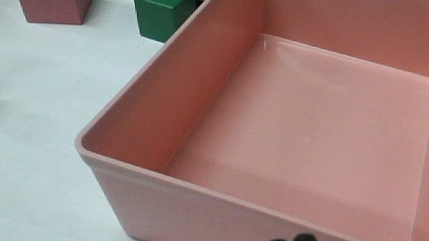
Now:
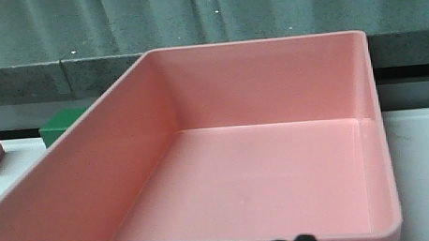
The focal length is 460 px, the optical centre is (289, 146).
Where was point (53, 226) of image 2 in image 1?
[147, 124]
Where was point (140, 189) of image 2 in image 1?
[216, 90]
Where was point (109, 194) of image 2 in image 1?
[192, 95]
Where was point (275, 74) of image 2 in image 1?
[374, 13]
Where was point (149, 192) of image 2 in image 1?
[224, 96]
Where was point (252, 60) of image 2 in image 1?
out of view
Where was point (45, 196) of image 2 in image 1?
[146, 97]
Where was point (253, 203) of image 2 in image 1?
[316, 142]
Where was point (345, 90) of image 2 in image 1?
out of view
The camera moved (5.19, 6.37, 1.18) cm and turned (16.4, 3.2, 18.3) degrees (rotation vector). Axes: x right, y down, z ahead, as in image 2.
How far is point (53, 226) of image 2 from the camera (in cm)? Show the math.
Match in image 1: (147, 124)
Lens distortion: small
With the camera's turn undone = (147, 124) rotated by (-16.4, -3.2, -18.3) degrees = (134, 310)
Disparity in y = 310 - 226 = 84 px
Pixels from centre = 310 - 146 = 164 px
Depth = (focal length * move down - pixels from centre * move ahead) / disparity = (460 * 6.37 - 164 * 1.18) / 84 = (2930.2 - 193.52) / 84 = 2736.68 / 84 = 32.6 cm
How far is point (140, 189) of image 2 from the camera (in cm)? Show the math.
Match in image 1: (216, 90)
Lens distortion: small
With the camera's turn undone = (216, 90) rotated by (-16.4, -3.2, -18.3) degrees = (195, 251)
Disparity in y = 251 - 189 = 62 px
Pixels from centre = 251 - 146 = 105 px
Depth = (focal length * move down - pixels from centre * move ahead) / disparity = (460 * 6.37 - 105 * 1.18) / 62 = (2930.2 - 123.9) / 62 = 2806.3 / 62 = 45.3 cm
